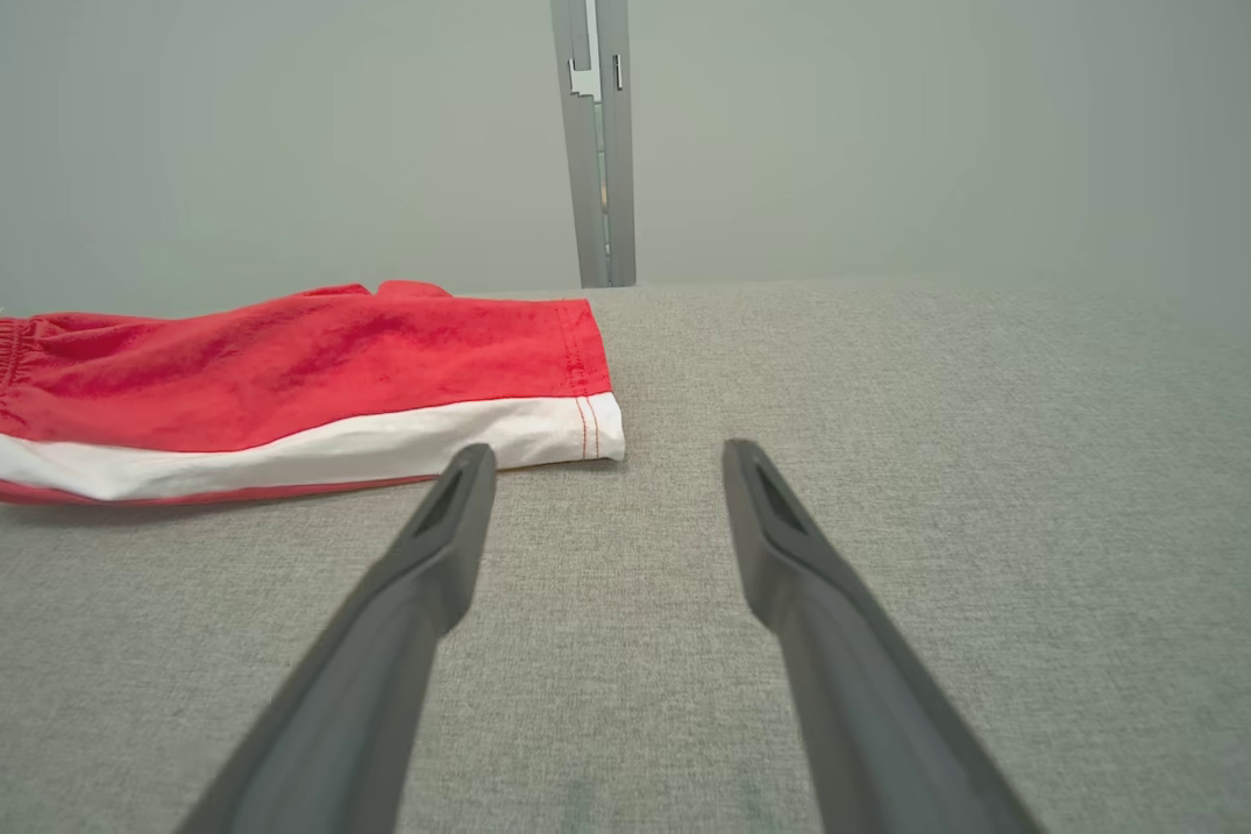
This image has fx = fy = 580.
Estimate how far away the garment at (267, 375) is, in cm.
27.6
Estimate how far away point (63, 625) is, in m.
0.217
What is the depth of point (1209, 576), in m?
0.196
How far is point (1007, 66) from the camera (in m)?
0.585
